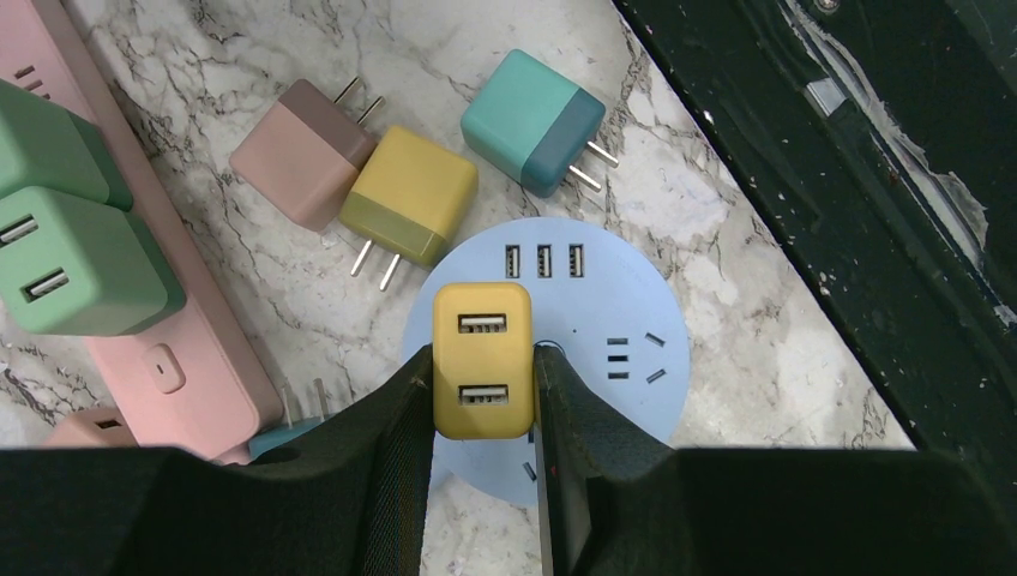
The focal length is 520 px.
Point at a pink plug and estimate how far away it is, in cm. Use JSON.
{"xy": [299, 162], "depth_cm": 19.9}
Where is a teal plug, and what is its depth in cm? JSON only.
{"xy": [528, 120], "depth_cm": 20.1}
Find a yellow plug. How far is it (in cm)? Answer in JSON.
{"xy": [482, 360], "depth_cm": 13.1}
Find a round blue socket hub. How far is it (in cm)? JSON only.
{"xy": [612, 299], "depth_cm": 19.6}
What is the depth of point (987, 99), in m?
0.23
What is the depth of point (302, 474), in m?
0.06
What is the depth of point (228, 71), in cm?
22.7
